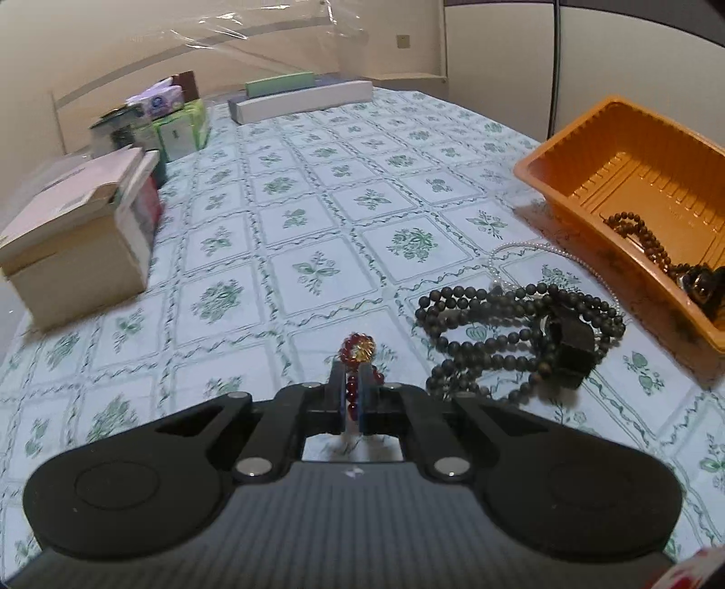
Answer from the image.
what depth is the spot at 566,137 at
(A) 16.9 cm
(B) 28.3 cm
B
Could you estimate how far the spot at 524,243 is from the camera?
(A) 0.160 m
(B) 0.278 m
B
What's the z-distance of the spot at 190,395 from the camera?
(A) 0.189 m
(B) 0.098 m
A
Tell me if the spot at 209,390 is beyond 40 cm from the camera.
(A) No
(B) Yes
A
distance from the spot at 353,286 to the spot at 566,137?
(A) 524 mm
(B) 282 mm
B
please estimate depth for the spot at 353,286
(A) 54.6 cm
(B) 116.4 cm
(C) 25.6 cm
C
